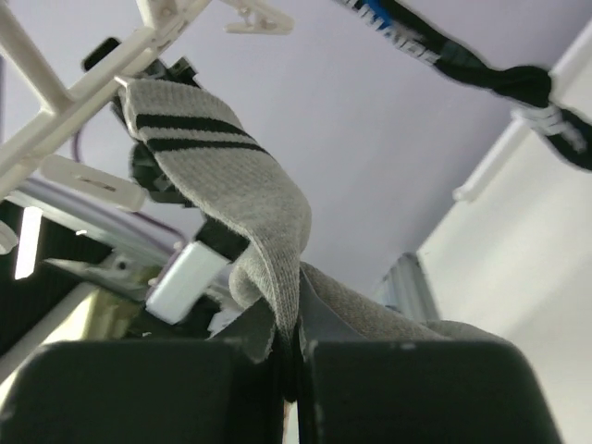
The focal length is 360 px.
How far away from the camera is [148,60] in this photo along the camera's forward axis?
245mm

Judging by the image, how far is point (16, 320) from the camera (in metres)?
3.740

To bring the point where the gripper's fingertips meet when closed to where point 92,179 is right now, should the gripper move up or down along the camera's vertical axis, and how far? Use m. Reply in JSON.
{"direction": "up", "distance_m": 0.050}

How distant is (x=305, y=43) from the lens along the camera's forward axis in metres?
0.640

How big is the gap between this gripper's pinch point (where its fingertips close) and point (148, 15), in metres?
0.198

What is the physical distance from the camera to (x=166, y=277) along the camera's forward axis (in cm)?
48.0

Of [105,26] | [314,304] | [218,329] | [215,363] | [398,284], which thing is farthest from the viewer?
[398,284]

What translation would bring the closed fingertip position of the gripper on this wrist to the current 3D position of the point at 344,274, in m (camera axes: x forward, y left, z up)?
(0.717, -0.122, -0.102)

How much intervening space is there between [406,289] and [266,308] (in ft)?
2.238

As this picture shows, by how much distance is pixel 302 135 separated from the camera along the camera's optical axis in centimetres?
71.9

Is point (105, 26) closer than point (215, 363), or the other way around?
point (215, 363)

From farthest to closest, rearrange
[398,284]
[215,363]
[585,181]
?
[398,284]
[585,181]
[215,363]

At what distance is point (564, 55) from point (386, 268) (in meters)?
0.518

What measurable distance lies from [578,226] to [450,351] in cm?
49.5

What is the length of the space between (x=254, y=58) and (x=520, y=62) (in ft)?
1.523

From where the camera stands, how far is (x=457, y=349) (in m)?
0.033

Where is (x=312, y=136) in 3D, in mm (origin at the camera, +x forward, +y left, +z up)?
(718, -35, 172)

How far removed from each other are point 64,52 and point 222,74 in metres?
0.299

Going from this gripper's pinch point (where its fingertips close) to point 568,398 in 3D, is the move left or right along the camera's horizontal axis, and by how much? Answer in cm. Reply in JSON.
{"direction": "right", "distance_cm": 26.1}

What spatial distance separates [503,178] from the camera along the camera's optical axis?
59.0 cm

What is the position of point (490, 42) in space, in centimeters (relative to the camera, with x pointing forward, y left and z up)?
(60.7, -33.3, 30.7)

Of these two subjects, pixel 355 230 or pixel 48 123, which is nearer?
pixel 48 123

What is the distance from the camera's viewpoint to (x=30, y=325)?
13.045 feet

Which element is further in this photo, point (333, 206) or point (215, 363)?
point (333, 206)

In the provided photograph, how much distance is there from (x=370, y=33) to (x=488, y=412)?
0.694 metres

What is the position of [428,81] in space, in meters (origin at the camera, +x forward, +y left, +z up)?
(0.648, -0.242, 0.255)

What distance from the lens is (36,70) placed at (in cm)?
18.9
